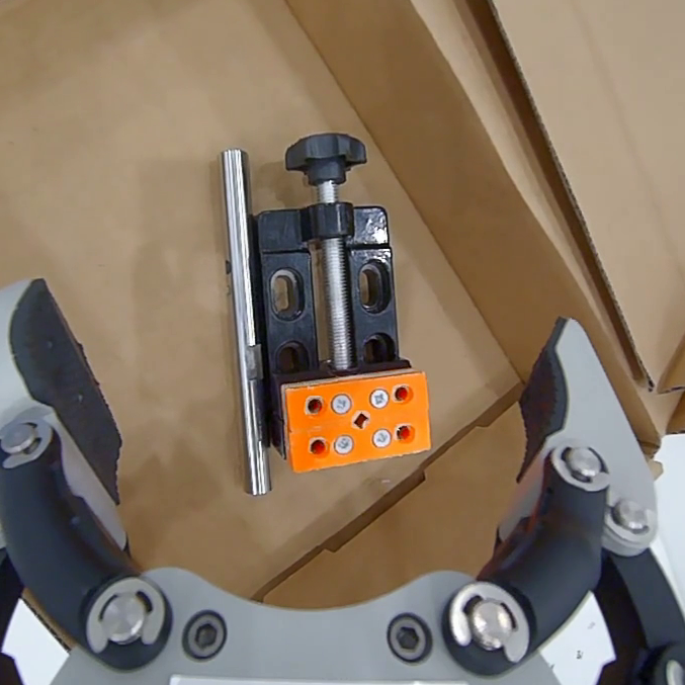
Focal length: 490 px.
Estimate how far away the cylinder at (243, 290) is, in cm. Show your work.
True span ≈ 15.0 cm
Edge pixels: (232, 148), (260, 494)
Apparent span = √((260 - 232)² + (494 - 148)²) = 347 px
Depth = focal length · true span / apparent span = 490 · 15.0 / 347 = 21.2 cm
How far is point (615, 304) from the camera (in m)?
0.183
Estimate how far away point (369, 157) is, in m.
0.234
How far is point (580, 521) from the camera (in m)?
0.072
